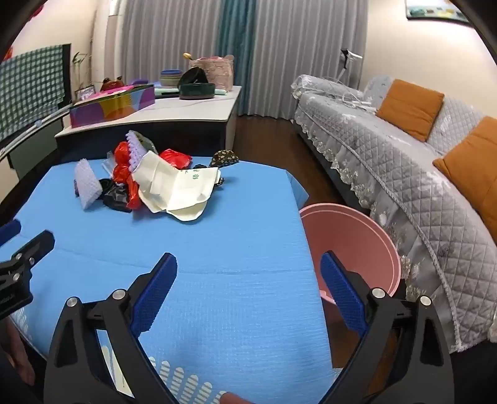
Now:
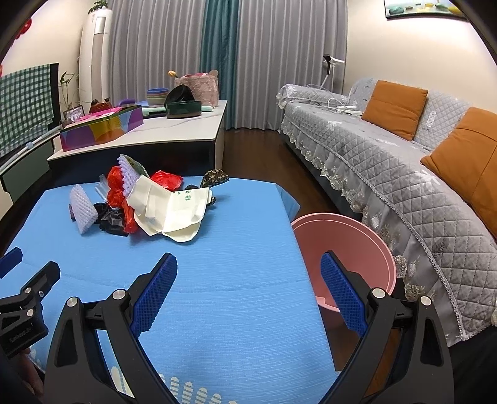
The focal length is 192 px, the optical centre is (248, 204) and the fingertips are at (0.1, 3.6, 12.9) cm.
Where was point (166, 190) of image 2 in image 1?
[174, 168]
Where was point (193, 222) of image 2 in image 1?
[199, 202]
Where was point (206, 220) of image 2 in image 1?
[212, 200]
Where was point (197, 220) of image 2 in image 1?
[203, 200]
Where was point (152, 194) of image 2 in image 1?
[159, 170]
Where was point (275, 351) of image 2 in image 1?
[271, 341]
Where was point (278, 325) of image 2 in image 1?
[277, 314]
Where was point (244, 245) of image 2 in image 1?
[250, 228]
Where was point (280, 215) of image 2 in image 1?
[289, 202]
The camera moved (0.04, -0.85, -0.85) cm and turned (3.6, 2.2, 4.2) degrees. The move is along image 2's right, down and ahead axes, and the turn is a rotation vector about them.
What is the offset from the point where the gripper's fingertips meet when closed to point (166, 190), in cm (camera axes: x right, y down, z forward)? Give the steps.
Same point in image 1: (174, 168)
Lens distortion: small
Without the rotation = (174, 168) rotated by (-3.6, -2.2, -4.2) degrees = (164, 186)
Shift in y = 186 - 190 = -4 px, too small to triangulate
Depth by eye ≈ 31.5 cm
Right of the camera ≈ -14.4 cm
Down from the camera ≈ -2.4 cm
Offset = (right, down, depth) - fingertips = (-14.4, -2.4, 31.5) - (0.1, 3.6, 12.9) = (-14.5, -6.0, 18.6) cm
Would closing now pinch that exact spot? no
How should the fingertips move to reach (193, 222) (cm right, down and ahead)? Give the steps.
Same point in image 1: (199, 202)
Lens distortion: small
Without the rotation = (199, 202) rotated by (-3.6, -2.2, -4.2) degrees = (191, 218)
Shift in y = 218 - 222 = -4 px, too small to triangulate
Depth by eye ≈ 27.9 cm
Right of the camera ≈ -8.2 cm
Down from the camera ≈ 2.8 cm
Offset = (right, down, depth) - fingertips = (-8.2, 2.8, 27.9) - (0.1, 3.6, 12.9) = (-8.3, -0.8, 15.0) cm
Would closing now pinch that exact spot? no
